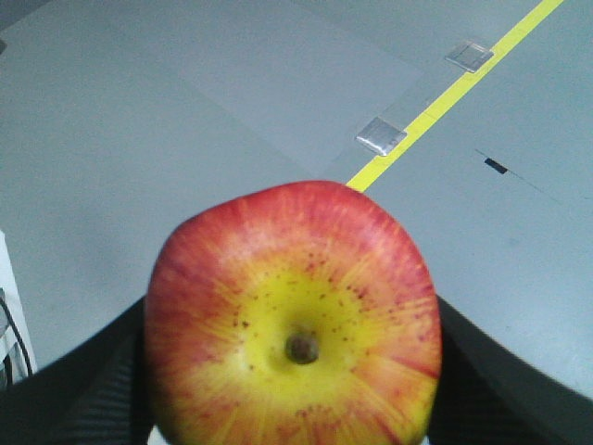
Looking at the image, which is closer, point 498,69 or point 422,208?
point 422,208

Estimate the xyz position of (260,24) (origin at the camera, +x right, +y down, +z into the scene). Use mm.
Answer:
(-138, -711, 1797)

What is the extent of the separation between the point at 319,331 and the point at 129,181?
4.836ft

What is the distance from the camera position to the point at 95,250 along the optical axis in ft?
4.409

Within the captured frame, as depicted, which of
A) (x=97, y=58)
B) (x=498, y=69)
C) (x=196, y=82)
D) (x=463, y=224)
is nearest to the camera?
(x=463, y=224)

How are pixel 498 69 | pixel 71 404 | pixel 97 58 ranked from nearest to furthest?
pixel 71 404 < pixel 498 69 < pixel 97 58

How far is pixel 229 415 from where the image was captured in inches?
3.45

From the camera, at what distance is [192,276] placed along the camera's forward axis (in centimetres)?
9.7

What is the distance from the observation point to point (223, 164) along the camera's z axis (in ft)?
4.769

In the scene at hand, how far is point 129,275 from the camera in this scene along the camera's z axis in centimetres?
128.7

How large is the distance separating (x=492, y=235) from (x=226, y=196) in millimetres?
749

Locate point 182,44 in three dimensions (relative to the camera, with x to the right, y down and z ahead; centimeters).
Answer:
(-44.5, -63.0, 179.4)

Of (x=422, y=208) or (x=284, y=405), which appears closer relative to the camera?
(x=284, y=405)

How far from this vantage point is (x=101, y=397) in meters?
0.077

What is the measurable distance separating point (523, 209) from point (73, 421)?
134.2cm

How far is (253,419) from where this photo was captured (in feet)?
0.287

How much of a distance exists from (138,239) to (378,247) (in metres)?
1.337

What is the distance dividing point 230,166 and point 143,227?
32.2 centimetres

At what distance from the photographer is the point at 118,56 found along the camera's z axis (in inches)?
71.00

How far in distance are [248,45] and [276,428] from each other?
1.786m

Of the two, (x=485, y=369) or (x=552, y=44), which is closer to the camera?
(x=485, y=369)

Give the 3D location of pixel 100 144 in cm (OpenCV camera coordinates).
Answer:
(-66.5, -21.1, 156.4)

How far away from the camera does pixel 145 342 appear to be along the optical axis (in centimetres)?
9.5
